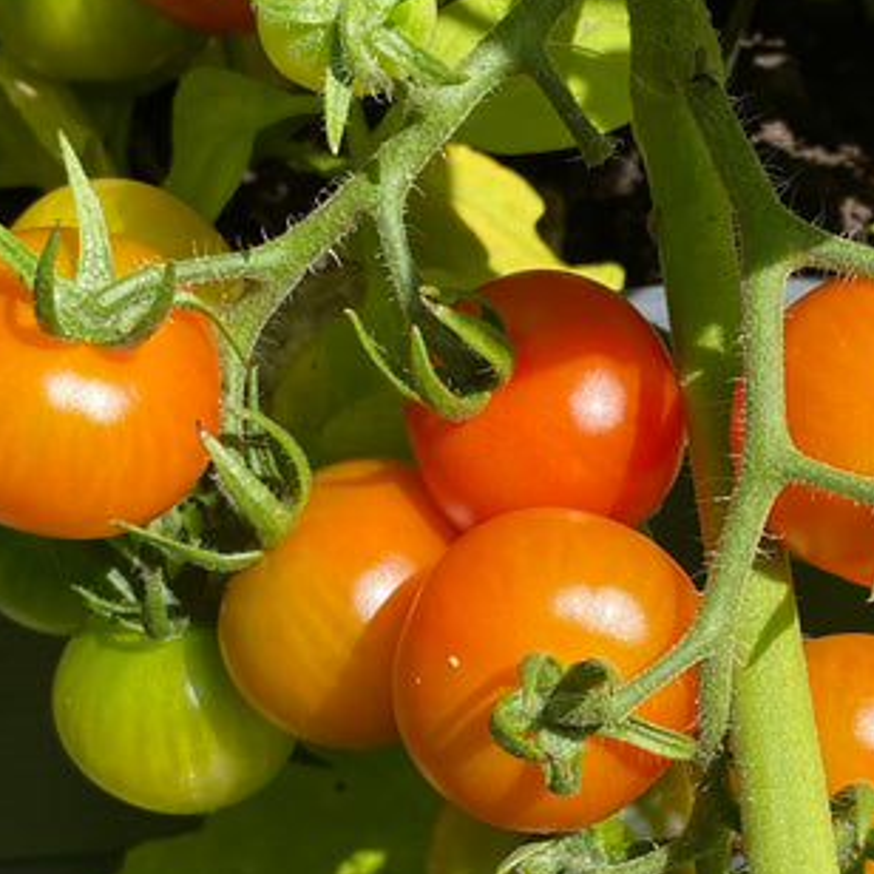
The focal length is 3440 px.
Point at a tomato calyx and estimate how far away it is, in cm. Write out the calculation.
Position in the image: (577, 716)
Opposite edges: (492, 716), (688, 736)
Apparent size = sqrt((688 - 492)^2 + (736 - 716)^2) = 197 px
Actual size ≈ 1.9 cm
Depth = focal length * actual size / apparent size = 3440 * 1.9 / 197 = 33.2 cm
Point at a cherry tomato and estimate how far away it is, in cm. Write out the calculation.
Position in the image: (529, 617)
Opposite edges: (458, 807), (608, 517)
Apparent size = sqrt((608 - 458)^2 + (807 - 517)^2) = 326 px
Actual size ≈ 3.2 cm
Depth = focal length * actual size / apparent size = 3440 * 3.2 / 326 = 33.8 cm
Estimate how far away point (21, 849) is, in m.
0.47
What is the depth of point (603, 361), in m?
0.36
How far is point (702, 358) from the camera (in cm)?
37.6
